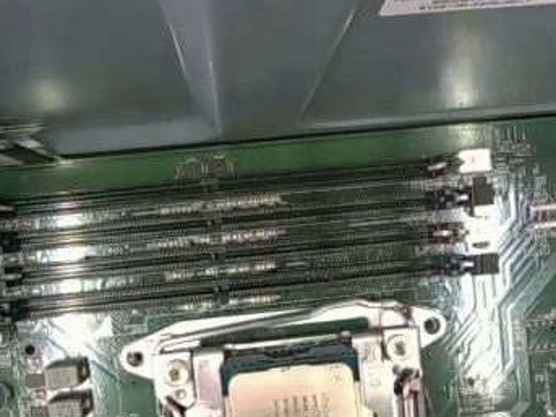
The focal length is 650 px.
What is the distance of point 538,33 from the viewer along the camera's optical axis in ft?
0.395

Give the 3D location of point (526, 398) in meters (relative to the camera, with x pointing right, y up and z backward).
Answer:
(0.083, -0.063, -0.207)

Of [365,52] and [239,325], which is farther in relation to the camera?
[239,325]

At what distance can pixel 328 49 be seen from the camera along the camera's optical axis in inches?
4.68

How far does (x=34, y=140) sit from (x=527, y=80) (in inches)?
5.39

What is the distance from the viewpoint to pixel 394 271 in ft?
0.671

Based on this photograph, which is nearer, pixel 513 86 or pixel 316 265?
pixel 513 86

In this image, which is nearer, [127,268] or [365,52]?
[365,52]

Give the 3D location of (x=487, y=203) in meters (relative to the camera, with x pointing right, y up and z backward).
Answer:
(0.062, 0.001, -0.192)

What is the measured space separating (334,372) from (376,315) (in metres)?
0.023

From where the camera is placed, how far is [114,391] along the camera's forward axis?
0.199 m

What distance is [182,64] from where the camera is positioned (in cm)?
13.0

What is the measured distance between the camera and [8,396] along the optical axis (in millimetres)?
196

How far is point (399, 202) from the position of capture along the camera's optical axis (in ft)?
0.672

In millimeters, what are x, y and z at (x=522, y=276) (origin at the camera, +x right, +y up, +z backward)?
(81, -22, -209)

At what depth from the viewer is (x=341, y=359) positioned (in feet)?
0.649

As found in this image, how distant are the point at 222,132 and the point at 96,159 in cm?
4.2

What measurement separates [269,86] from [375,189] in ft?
0.241

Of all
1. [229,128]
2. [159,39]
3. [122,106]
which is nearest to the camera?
[159,39]

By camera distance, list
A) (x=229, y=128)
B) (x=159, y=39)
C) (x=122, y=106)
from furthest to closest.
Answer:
(x=229, y=128) → (x=122, y=106) → (x=159, y=39)

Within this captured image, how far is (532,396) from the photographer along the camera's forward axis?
20.8cm

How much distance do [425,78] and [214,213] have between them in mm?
81

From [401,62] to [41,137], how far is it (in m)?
0.110
